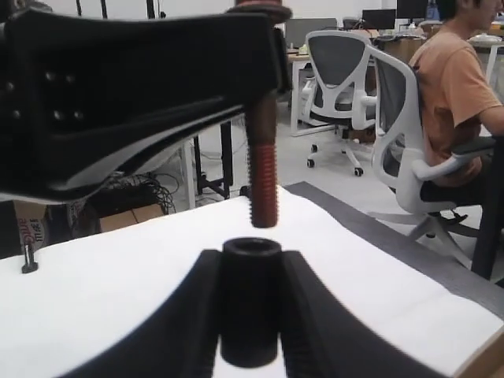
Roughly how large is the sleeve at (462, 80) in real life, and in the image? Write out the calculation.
Physical size ≈ 21.7 cm
Edge pixels: (451, 56), (478, 114)
Size in the image = √((478 - 451)² + (114 - 56)²) = 64 px
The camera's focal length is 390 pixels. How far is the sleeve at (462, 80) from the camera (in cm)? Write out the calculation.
Depth = focal length × physical size / size in the image = 390 × 21.7 / 64 = 132.2 cm
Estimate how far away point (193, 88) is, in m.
0.11
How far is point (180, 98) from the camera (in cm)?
11.4
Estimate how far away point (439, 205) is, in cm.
160.5
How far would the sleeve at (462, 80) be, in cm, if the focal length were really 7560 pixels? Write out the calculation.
Depth = focal length × physical size / size in the image = 7560 × 21.7 / 64 = 2563.3 cm
